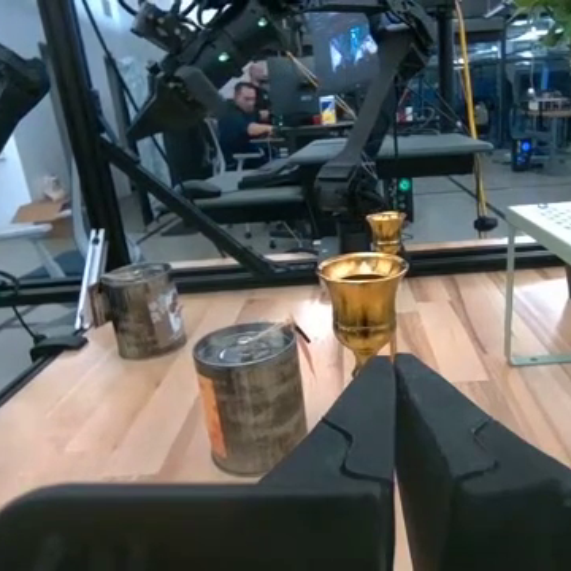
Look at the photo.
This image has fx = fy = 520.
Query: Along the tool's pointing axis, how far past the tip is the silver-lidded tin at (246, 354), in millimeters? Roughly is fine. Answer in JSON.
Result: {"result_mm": 216}
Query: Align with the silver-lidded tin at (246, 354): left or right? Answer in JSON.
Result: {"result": "left"}
